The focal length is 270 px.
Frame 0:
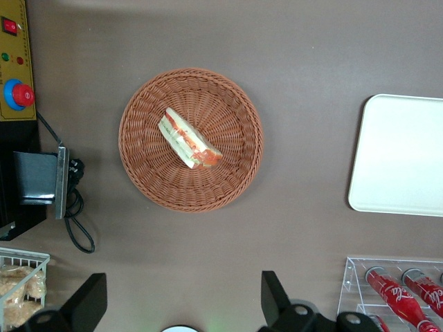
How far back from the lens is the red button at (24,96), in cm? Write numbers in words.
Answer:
fifty-one centimetres
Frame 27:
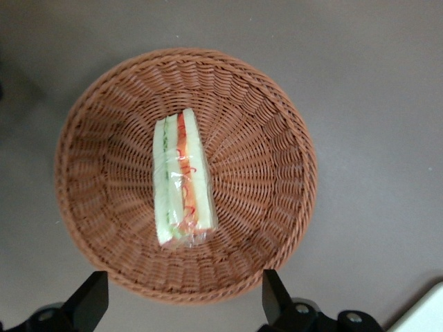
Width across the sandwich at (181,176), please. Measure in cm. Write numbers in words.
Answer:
six centimetres
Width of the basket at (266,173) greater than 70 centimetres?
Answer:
no
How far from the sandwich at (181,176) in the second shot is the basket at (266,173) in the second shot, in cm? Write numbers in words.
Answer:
thirteen centimetres
